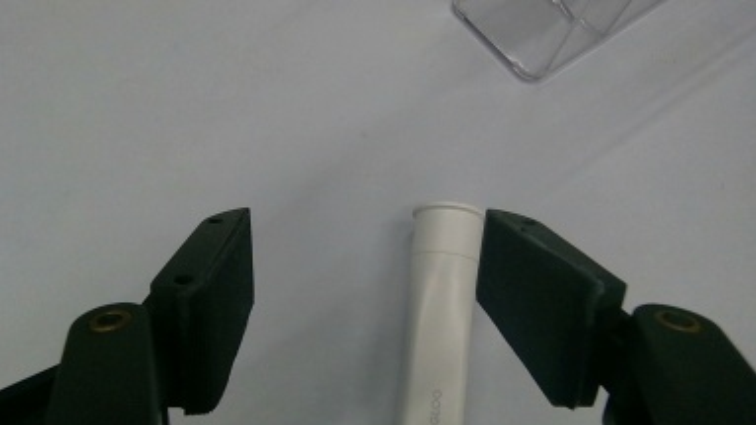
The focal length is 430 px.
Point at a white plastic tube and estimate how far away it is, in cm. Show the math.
Position in the image: (449, 222)
Endpoints: (407, 335), (468, 341)
Apparent span = √((468 − 407)² + (341 − 335)²) = 61 px
Real span ≈ 2.0 cm
Depth = focal length × real span ÷ apparent span = 430 × 2.0 ÷ 61 = 14.1 cm
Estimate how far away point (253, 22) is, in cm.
21.1
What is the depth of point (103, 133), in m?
0.197
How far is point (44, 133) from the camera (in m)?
0.199
